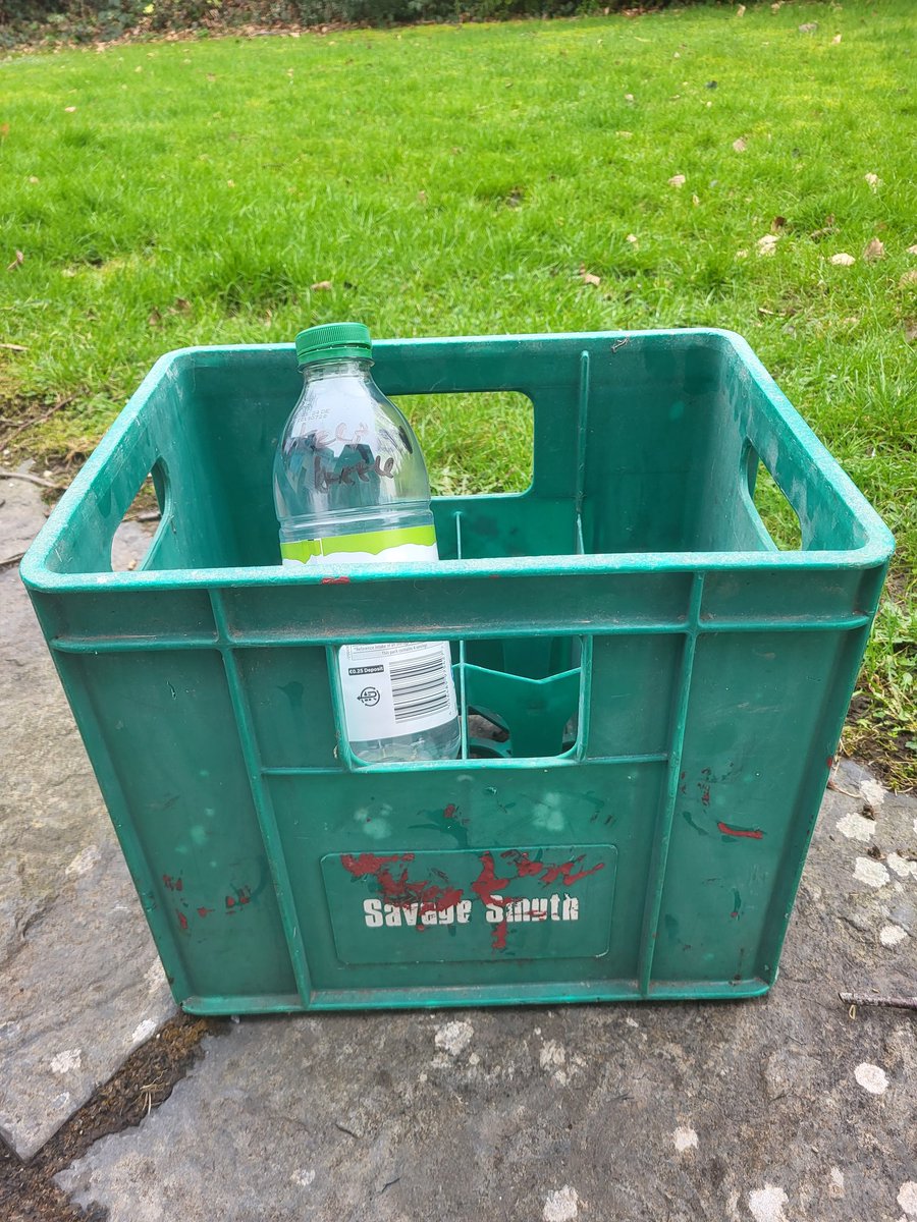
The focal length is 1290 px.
Let me know the depth of the bottle label at (395, 665).
a) 26.1 inches
b) 77.2 inches
c) 15.2 inches
d) 44.9 inches
=> a
What is the true length of the crate rim, not its size in pixels?
a) 13.4 inches
b) 21.6 inches
c) 35.0 inches
d) 8.3 inches
=> a
The plastic water bottle less wide than 2 inches?
a) No
b) Yes
=> a
I want to know how far the crate bottom is from the camera.
a) 8.4 inches
b) 4.6 inches
c) 15.3 inches
d) 28.0 inches
=> d
Which is the longer object end to end, the crate bottom or the green bottle cap?
a) the green bottle cap
b) the crate bottom
=> b
